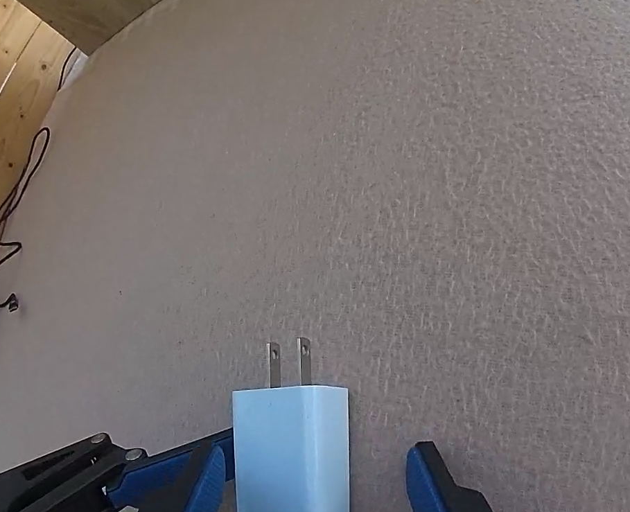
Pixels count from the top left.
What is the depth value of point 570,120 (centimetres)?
Roughly 12.2cm from the viewpoint.
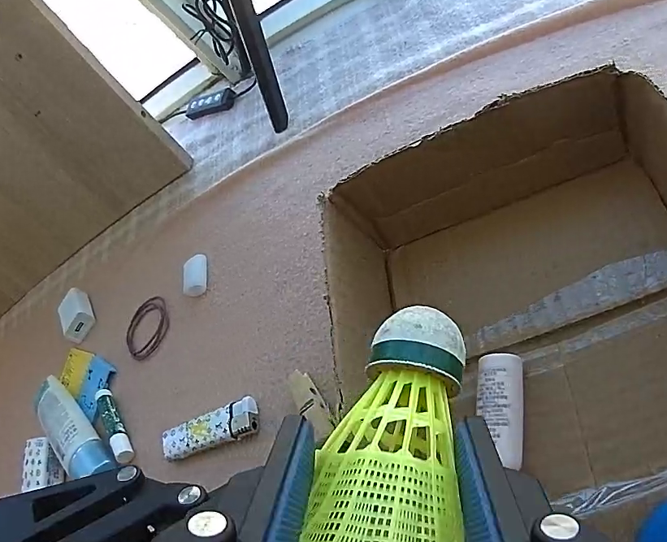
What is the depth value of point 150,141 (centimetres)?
Roughly 45.2cm from the viewpoint.
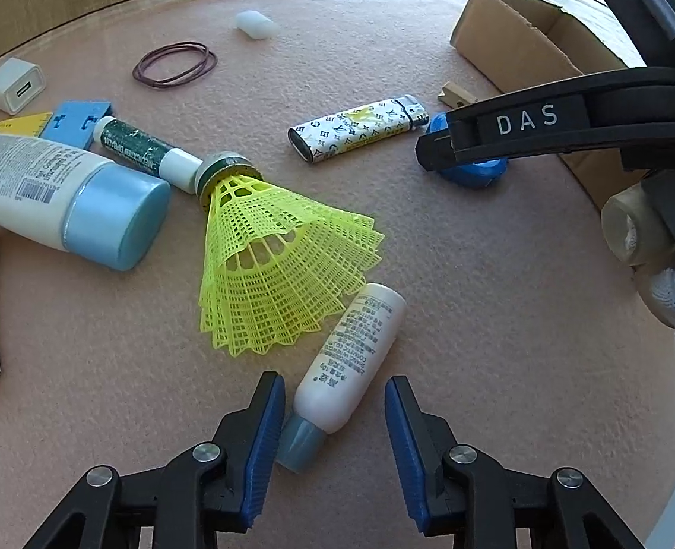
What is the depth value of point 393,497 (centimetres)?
Roughly 11.7cm from the viewpoint.
